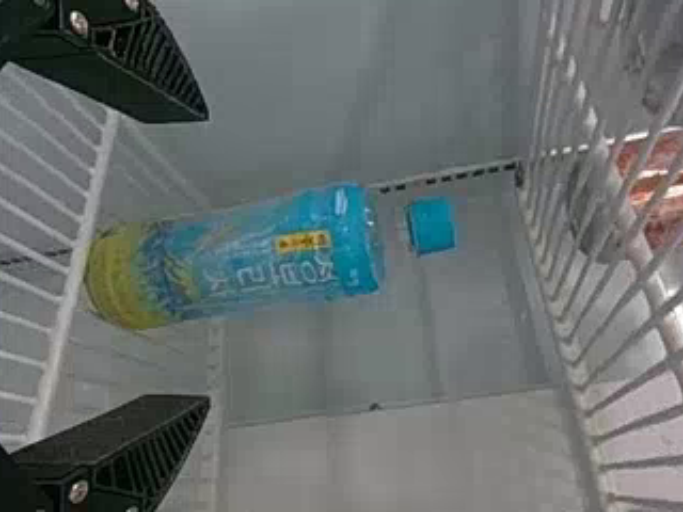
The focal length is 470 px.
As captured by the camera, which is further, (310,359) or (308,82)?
(310,359)

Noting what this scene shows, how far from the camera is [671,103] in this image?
0.449 ft

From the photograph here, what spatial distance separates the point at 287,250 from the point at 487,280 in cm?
22.0

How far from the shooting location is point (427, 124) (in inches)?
13.92

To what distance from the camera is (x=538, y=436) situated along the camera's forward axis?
0.321 metres

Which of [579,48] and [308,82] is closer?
[579,48]

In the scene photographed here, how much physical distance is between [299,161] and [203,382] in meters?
0.198

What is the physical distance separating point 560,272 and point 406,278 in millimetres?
134

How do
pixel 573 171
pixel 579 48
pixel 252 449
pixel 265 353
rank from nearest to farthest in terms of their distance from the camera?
pixel 579 48, pixel 573 171, pixel 252 449, pixel 265 353

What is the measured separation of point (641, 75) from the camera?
0.152 metres

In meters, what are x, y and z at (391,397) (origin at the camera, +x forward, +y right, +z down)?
(0.381, 0.042, 0.117)

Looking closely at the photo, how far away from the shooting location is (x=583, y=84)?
214mm

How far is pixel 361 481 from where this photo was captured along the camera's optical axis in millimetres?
344

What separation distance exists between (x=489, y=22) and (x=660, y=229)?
0.158 m

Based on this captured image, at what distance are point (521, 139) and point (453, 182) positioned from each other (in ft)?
0.228

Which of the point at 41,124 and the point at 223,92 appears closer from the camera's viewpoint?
the point at 41,124

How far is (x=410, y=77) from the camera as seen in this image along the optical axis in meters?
0.313

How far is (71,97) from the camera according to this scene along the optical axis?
0.946 ft

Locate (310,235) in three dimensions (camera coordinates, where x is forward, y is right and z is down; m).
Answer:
(0.238, -0.015, -0.010)

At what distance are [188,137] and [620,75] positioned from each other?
0.289 metres

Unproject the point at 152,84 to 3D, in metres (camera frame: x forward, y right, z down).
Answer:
(0.142, -0.056, -0.051)

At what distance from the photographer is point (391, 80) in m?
0.315

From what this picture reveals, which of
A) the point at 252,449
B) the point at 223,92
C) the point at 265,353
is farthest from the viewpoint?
the point at 265,353
